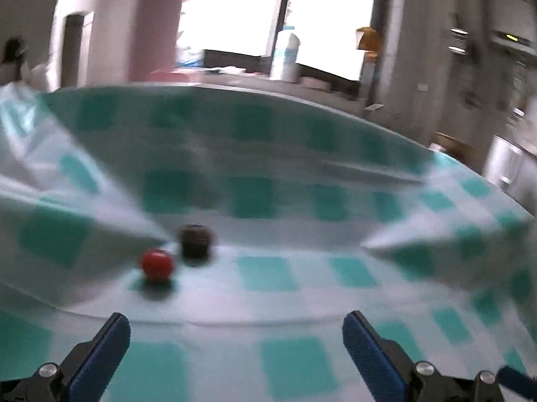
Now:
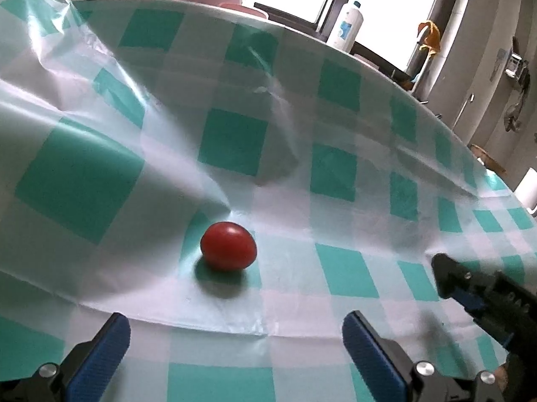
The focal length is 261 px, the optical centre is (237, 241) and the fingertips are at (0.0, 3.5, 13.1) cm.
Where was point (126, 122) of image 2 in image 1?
[84, 192]
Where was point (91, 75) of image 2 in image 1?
[57, 161]
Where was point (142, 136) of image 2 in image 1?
[95, 200]
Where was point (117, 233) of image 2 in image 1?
[83, 263]
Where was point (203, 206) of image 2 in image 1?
[140, 241]
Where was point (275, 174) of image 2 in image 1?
[201, 208]
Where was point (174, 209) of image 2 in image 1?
[120, 245]
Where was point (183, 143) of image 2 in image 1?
[126, 199]
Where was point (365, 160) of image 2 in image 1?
[284, 180]
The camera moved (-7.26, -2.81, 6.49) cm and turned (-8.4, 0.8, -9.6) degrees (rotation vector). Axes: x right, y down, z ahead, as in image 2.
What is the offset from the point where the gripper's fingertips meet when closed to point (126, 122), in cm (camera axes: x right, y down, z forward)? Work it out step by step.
Same point in image 1: (84, 192)
Lens distortion: too large to triangulate
Depth ~ 16.7 cm
Right of the camera ~ -8.3 cm
Down from the camera ~ -8.9 cm
From the fingertips = (right, down, depth) - fingertips = (-8.3, -8.9, 16.7) - (0.0, 3.5, 13.1) = (-8.3, -12.4, 3.6) cm
If I closed now, would that point be between the fingertips? no
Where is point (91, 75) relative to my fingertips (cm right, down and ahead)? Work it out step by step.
Same point in image 1: (57, 161)
Lens distortion: too large to triangulate
Depth ~ 14.3 cm
Right of the camera ~ -11.0 cm
Down from the camera ~ -12.6 cm
From the fingertips = (right, down, depth) - fingertips = (-11.0, -12.6, 14.3) - (0.0, 3.5, 13.1) = (-11.0, -16.1, 1.2) cm
If I closed now, would that point be between the fingertips? no
